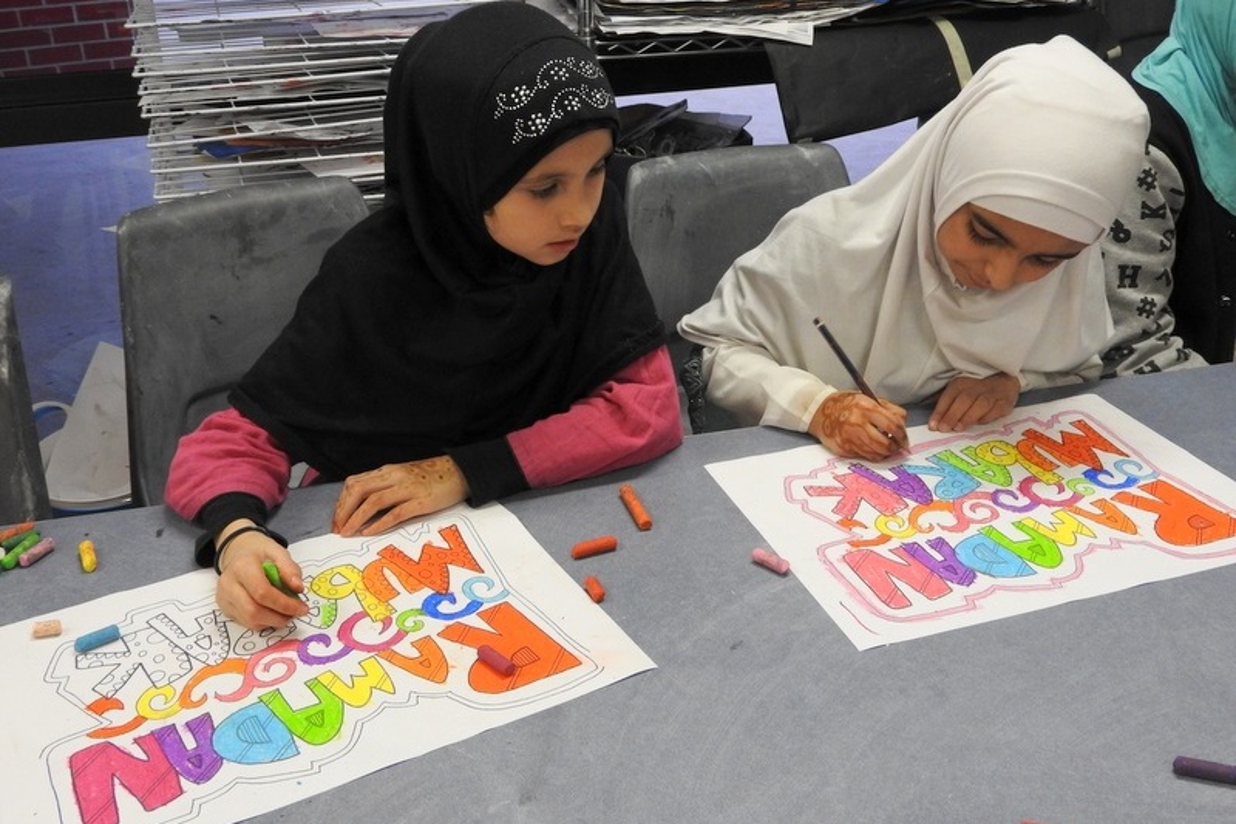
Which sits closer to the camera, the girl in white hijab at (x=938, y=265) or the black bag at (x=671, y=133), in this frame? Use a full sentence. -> Comparing the girl in white hijab at (x=938, y=265) with the black bag at (x=671, y=133), the nearer to the camera is the girl in white hijab.
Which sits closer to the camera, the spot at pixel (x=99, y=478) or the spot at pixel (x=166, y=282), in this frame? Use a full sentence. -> Comparing the spot at pixel (x=99, y=478) with the spot at pixel (x=166, y=282), the nearer to the camera is the spot at pixel (x=166, y=282).
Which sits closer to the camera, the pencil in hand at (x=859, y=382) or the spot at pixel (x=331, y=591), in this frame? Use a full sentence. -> Comparing the pencil in hand at (x=859, y=382) with the spot at pixel (x=331, y=591), the nearer to the camera is the spot at pixel (x=331, y=591).
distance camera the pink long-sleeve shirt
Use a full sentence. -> The range from the camera to the pink long-sleeve shirt is 157 centimetres.
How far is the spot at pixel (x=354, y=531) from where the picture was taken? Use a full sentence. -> The camera depth at the spot at pixel (x=354, y=531) is 151 centimetres.
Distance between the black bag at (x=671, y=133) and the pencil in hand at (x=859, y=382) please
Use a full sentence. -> The distance of the black bag at (x=671, y=133) from the pencil in hand at (x=859, y=382) is about 77 centimetres.
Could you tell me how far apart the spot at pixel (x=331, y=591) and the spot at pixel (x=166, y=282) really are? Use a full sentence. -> The 3D distance between the spot at pixel (x=331, y=591) and the spot at pixel (x=166, y=282) comes to 47 centimetres.
